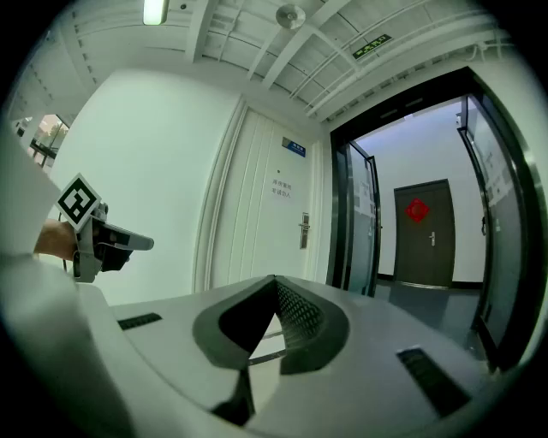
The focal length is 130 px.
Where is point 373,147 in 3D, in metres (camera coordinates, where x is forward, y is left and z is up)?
(3.109, -3.020, 2.093)

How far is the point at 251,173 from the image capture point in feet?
3.30

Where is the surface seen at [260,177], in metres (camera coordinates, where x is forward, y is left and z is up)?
(1.044, 0.116, 0.320)

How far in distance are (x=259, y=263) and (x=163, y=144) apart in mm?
1124

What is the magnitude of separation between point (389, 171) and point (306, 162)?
10.315 feet

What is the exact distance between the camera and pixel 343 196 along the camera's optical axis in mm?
1389

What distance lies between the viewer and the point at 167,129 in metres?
0.67

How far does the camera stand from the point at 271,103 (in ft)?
3.83

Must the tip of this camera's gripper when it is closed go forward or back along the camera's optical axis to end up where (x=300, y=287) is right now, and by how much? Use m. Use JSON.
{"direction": "back", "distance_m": 0.019}

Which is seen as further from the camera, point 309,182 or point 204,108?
point 309,182

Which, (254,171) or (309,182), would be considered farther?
(309,182)

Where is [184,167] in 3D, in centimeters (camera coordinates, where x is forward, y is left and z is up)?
(72.8, 59.8, 32.4)

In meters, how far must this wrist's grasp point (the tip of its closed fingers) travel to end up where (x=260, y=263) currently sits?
0.92

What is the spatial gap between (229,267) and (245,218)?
0.37 metres

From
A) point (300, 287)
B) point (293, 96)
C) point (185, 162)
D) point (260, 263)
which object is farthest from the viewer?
point (293, 96)

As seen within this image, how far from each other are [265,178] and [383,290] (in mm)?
3452

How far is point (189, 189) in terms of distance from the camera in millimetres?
736

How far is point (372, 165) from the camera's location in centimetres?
171.4

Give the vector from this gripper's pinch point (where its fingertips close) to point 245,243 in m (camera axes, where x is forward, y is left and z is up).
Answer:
(0.822, 0.209, -0.149)

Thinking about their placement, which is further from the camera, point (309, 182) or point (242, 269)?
point (309, 182)

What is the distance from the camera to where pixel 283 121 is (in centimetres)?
121.4

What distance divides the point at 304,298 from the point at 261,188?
101.1cm

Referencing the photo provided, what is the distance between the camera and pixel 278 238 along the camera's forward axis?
1.07 m

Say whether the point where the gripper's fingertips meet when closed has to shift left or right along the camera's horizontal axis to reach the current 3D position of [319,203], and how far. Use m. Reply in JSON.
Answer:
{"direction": "right", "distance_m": 0.462}

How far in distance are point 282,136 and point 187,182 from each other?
990mm

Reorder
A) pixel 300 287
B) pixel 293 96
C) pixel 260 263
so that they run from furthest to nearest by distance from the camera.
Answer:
pixel 293 96
pixel 260 263
pixel 300 287

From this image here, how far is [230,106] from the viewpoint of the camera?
91.9 centimetres
